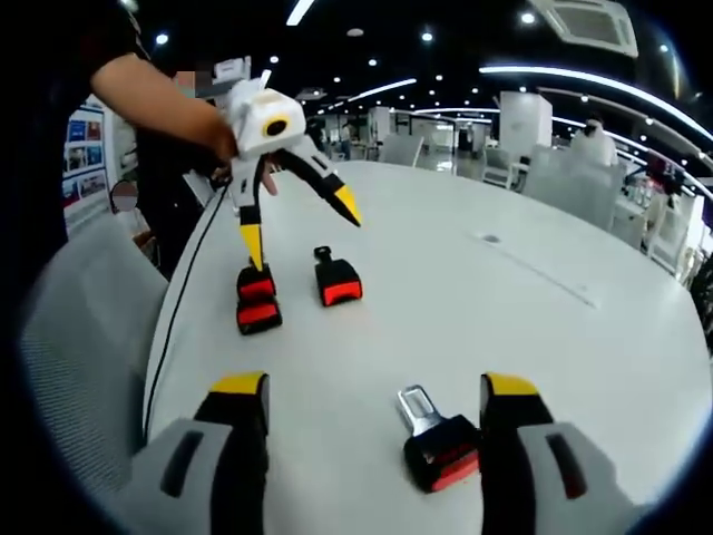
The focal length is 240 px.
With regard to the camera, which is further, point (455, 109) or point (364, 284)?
point (455, 109)

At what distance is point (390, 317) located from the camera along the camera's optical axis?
0.850ft

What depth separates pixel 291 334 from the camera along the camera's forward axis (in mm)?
238

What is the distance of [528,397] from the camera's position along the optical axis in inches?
2.36

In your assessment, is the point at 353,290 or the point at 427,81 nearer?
the point at 353,290

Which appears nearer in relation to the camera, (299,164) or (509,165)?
(299,164)

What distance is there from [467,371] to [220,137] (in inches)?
14.64

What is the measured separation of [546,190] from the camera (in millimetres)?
724

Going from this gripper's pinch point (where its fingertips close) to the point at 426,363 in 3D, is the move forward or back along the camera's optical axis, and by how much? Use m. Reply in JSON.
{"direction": "forward", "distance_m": 0.077}

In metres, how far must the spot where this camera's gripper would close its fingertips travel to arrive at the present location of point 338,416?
0.067

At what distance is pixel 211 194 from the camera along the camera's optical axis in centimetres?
108.4

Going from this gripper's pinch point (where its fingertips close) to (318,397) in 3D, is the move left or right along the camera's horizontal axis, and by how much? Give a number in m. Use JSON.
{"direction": "left", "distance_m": 0.043}

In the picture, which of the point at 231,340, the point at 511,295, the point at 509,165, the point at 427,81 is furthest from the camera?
the point at 427,81

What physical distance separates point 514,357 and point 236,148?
383 millimetres

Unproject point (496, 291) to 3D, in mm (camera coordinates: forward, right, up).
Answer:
(288, 181, -25)

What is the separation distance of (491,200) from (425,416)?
29.99 inches

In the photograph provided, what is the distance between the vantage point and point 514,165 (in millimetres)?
2416

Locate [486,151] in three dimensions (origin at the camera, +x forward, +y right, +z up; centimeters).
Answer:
(255.3, 163.4, 164.7)

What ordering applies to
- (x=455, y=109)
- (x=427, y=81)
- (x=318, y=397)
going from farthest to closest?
(x=455, y=109) > (x=427, y=81) > (x=318, y=397)

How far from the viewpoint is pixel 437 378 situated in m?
0.188

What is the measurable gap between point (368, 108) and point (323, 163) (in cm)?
680.0

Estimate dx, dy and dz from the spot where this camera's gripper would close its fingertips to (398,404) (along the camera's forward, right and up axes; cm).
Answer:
(4.5, 2.3, -4.4)

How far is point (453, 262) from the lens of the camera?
0.354 meters

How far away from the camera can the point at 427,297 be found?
0.939 ft

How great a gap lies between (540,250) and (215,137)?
0.592 m

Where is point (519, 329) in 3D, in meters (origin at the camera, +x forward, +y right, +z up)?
(0.225, 0.180, -0.065)

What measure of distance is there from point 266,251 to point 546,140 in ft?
17.234
